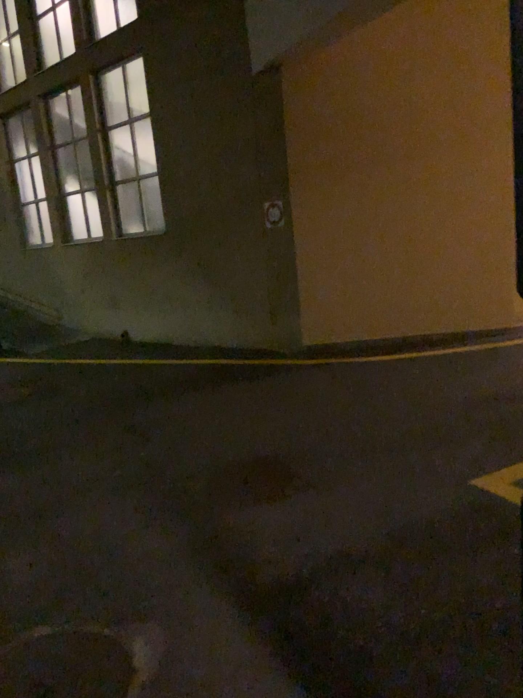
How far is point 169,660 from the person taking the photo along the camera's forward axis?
2.15 m

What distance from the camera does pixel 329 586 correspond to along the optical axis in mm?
2529

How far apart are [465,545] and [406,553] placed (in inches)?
11.4

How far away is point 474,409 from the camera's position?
4.77 meters

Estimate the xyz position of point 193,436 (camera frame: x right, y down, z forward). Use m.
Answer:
(-0.57, 0.80, 4.90)

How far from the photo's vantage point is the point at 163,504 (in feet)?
11.7

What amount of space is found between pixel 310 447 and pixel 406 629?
2174mm

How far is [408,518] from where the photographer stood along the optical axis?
121 inches

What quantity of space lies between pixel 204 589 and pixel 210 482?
1.25 meters

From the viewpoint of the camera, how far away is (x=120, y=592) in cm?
264

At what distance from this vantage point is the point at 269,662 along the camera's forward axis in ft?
6.89

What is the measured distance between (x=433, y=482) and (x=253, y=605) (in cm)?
151

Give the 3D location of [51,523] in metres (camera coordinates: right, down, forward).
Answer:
(-1.25, 1.09, 3.47)

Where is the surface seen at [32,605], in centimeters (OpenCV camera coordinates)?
(-103, 119, 261)

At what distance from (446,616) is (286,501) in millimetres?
1316

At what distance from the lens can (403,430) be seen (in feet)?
14.6

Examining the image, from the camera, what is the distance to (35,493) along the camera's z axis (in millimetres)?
4012
